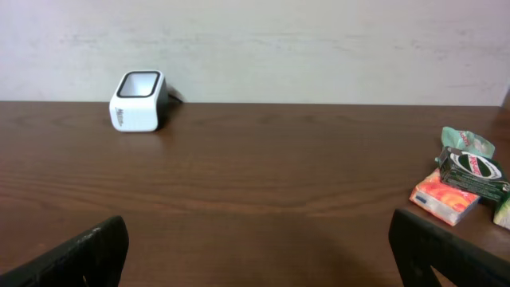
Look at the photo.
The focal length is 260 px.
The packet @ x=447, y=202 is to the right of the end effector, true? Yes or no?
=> Yes.
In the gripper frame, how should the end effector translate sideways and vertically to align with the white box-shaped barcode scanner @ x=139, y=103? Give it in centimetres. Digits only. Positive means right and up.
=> -20.8, -5.7
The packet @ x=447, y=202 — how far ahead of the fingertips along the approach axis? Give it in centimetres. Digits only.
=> 17.4
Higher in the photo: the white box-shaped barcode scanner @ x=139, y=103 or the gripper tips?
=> The white box-shaped barcode scanner @ x=139, y=103.
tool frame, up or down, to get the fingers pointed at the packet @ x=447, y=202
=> down
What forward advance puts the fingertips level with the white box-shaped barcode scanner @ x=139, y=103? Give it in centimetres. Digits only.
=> 37.9
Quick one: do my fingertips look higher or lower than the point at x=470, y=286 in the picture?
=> Higher.
